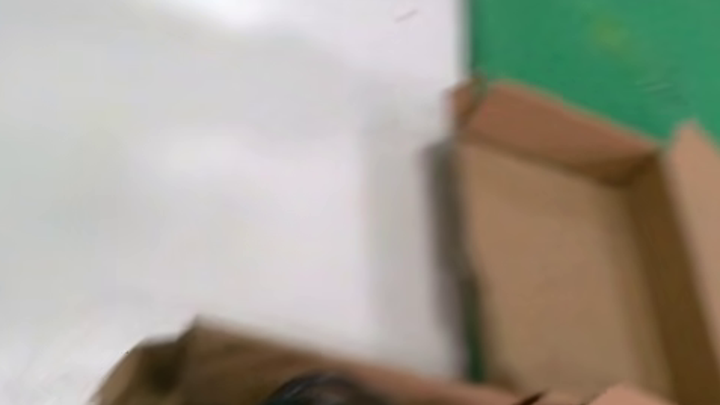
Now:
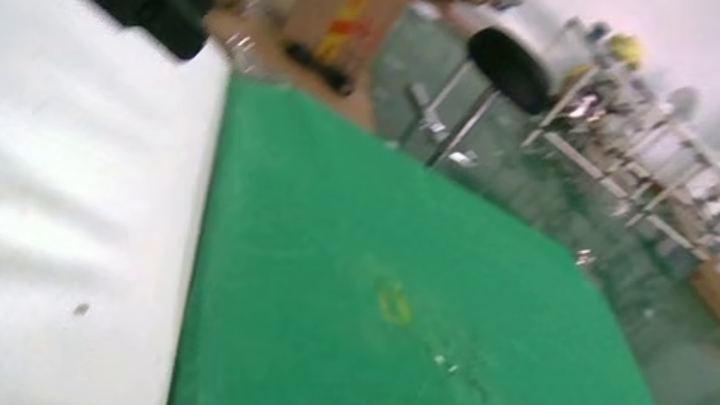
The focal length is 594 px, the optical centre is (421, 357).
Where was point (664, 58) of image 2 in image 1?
out of view
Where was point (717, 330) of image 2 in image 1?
out of view
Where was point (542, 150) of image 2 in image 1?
out of view
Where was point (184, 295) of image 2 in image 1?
[463, 12]
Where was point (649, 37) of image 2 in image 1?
out of view
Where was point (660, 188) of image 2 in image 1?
out of view
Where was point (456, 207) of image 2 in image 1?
out of view
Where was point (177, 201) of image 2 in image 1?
out of view
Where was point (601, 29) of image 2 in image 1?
out of view
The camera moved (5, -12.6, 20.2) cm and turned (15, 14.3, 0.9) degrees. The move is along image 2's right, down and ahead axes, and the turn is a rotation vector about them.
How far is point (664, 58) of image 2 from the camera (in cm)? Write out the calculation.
Same point in image 1: out of view, so can't triangulate
Depth ≈ 452.0 cm
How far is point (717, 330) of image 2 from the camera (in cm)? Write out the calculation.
Same point in image 1: out of view, so can't triangulate
Depth ≈ 442.4 cm
